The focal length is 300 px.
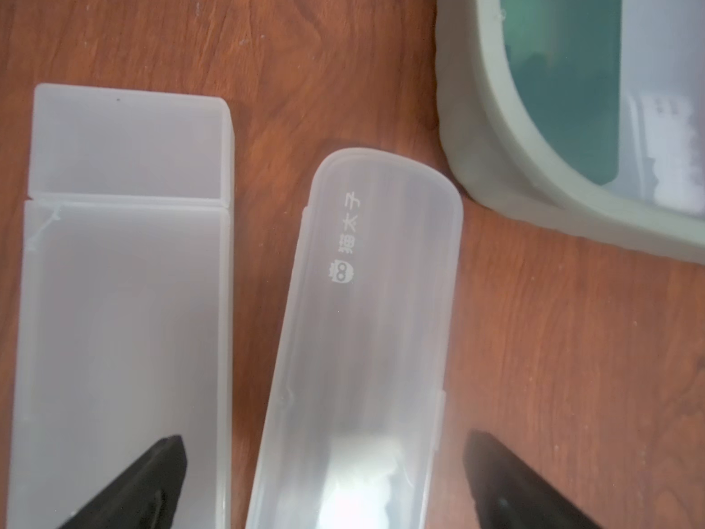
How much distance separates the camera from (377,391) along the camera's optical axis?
0.449 ft

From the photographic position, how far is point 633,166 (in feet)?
0.56

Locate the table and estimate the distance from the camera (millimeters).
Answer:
(556, 370), 173 millimeters

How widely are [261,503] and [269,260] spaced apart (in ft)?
0.32

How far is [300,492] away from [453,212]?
0.14m

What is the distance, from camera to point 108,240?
10.9 centimetres

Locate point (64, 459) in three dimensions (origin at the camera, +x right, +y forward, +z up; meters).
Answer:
(-0.104, 0.099, -0.066)

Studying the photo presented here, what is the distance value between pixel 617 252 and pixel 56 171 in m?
0.28

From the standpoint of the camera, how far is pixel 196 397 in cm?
11.2

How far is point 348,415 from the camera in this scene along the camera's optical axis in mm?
133

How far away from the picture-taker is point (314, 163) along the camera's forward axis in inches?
6.04

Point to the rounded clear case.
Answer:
(369, 323)

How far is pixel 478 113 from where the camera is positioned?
0.11m

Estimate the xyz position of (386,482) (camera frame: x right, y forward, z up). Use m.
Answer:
(0.014, 0.132, -0.090)

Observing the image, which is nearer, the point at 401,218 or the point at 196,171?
the point at 196,171

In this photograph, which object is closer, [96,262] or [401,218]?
[96,262]

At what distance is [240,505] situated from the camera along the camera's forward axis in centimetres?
12.7

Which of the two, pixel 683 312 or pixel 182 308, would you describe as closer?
pixel 182 308

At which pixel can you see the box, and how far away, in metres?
[478, 136], 0.118 metres

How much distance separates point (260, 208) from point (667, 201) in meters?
0.21
